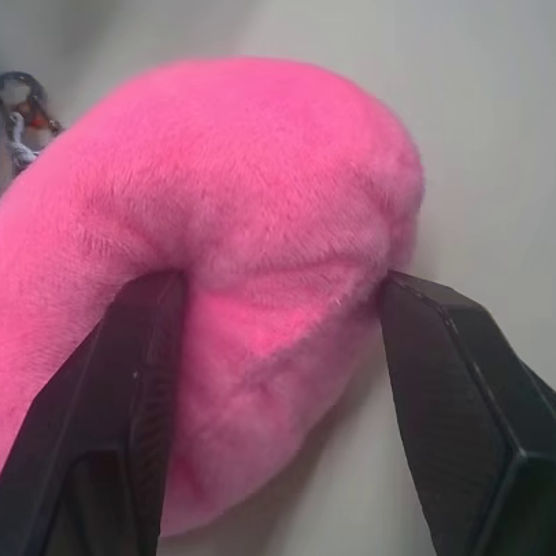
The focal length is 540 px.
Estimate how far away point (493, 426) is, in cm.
6.1
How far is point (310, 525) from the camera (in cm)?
9.6
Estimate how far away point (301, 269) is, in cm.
8.9
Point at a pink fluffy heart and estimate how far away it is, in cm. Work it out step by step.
Position in the image: (204, 254)
Edge pixels: (14, 182), (336, 400)
Span in the image = √((336 − 14)² + (400 − 182)²) = 389 px
Real span ≈ 7.3 cm
Depth = focal length × real span / span in the image = 540 × 7.3 / 389 = 10.1 cm
